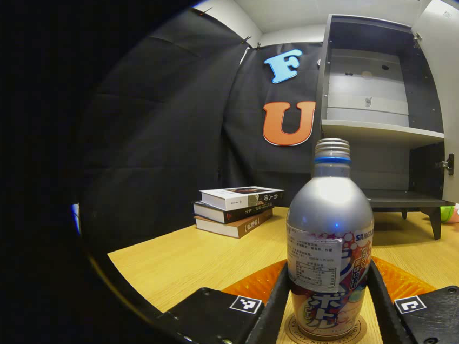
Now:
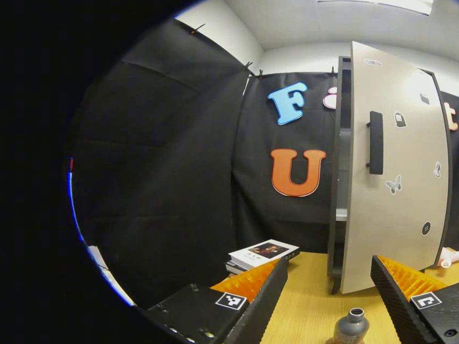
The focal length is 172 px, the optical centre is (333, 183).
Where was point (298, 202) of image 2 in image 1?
[288, 151]
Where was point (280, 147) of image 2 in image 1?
[274, 101]
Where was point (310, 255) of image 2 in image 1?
hidden
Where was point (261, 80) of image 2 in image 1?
[258, 51]
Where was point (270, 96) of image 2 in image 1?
[266, 61]
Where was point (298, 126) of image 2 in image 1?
[292, 84]
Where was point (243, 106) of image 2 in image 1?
[239, 71]
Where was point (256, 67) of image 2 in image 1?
[254, 41]
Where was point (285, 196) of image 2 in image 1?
[275, 146]
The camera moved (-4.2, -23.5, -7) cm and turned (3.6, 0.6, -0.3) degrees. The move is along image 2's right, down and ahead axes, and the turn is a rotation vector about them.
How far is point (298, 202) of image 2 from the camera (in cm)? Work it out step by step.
Match in image 1: (288, 151)
Lens distortion: too large to triangulate
Depth by eye ≈ 89.1 cm
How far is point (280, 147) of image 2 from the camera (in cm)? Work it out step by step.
Match in image 1: (274, 101)
Lens distortion: too large to triangulate
Depth by eye ≈ 91.7 cm
